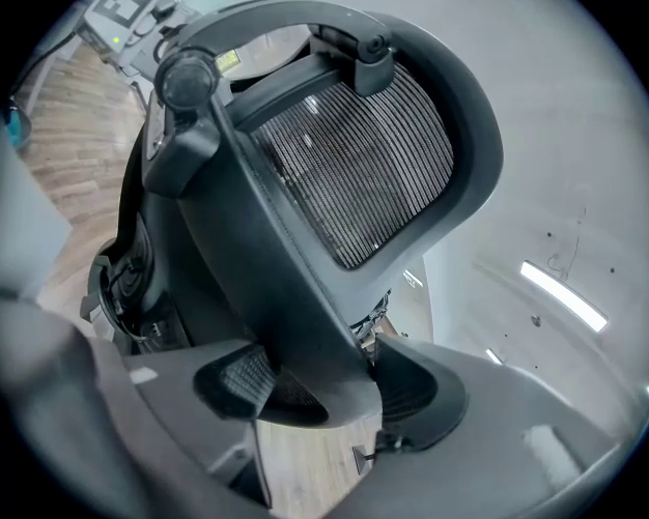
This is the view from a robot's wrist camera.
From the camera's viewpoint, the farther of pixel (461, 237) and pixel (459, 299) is pixel (459, 299).
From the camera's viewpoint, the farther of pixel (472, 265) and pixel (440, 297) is pixel (440, 297).
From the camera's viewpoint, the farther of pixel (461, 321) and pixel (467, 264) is pixel (461, 321).
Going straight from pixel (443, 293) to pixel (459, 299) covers 0.7 m.
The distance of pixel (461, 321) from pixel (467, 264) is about 2.1 m.
